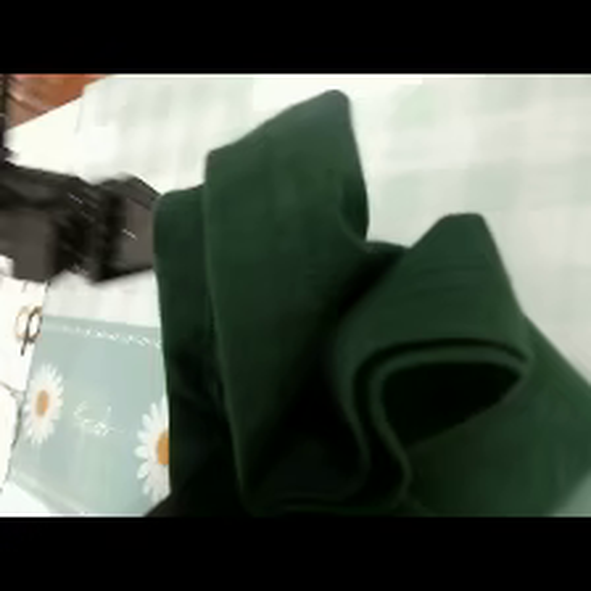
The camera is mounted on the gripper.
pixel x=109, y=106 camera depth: 87.3 centimeters
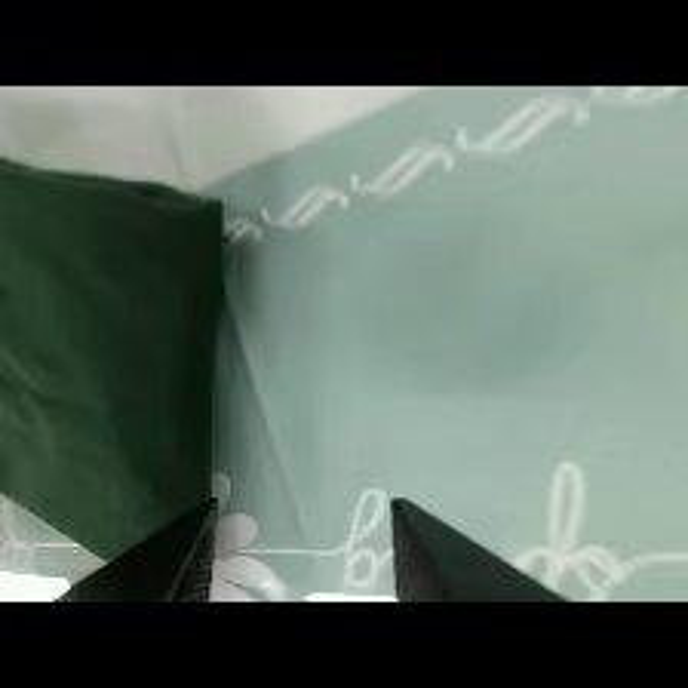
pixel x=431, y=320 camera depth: 21.2 centimeters
